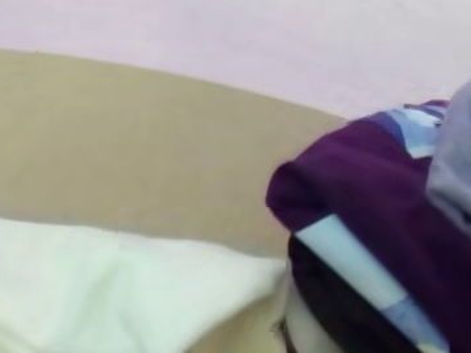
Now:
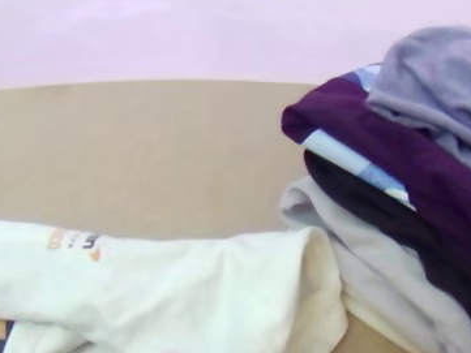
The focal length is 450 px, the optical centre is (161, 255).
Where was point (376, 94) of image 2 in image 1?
[445, 176]
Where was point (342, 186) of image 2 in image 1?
[342, 313]
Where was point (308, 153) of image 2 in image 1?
[297, 243]
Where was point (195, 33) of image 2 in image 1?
[150, 8]
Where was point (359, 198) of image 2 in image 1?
[364, 337]
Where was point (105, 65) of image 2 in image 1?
[31, 30]
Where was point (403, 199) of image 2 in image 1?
out of view
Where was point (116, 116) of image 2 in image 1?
[17, 102]
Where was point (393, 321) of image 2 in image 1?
out of view
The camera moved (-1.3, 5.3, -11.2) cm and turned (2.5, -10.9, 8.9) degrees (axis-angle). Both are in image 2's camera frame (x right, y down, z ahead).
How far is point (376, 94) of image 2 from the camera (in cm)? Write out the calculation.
Same point in image 1: (445, 176)
Lens distortion: too large to triangulate
Depth ≈ 21.1 cm
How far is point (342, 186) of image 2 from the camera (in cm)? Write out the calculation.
Same point in image 1: (342, 313)
Lens distortion: too large to triangulate
Depth ≈ 23.9 cm
